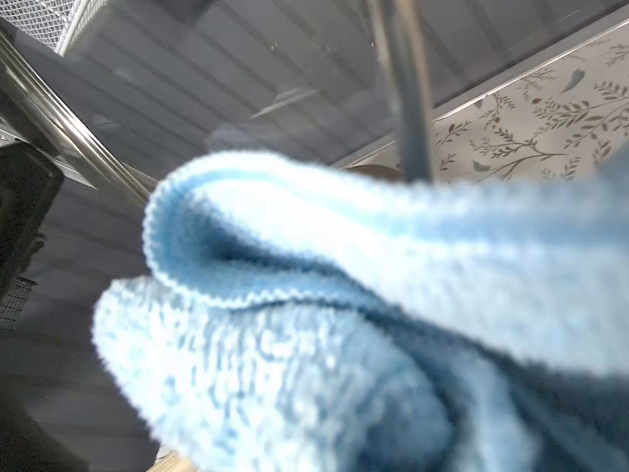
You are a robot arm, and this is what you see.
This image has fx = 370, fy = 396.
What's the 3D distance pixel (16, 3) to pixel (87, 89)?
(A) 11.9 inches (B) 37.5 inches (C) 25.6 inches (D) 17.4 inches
(A) 11.9 inches
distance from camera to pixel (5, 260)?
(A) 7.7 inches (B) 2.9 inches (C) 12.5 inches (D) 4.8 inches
(D) 4.8 inches
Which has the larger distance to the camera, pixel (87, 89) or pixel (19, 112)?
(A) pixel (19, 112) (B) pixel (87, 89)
(B) pixel (87, 89)
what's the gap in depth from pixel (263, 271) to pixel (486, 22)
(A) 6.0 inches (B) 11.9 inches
(B) 11.9 inches
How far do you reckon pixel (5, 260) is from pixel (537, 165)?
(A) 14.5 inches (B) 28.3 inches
(A) 14.5 inches
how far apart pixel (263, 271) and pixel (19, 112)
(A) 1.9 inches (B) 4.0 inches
(B) 4.0 inches
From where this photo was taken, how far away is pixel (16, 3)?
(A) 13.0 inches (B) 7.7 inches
(A) 13.0 inches
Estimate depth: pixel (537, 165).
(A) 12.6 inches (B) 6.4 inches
(A) 12.6 inches
